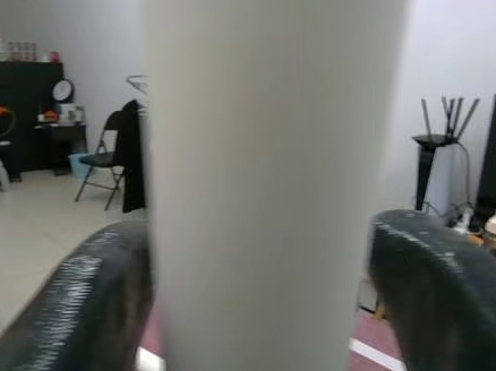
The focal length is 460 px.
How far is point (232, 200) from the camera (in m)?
0.063
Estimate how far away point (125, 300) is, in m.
0.074
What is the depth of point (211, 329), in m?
0.071
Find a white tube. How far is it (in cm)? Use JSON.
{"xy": [275, 32], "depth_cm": 5.5}
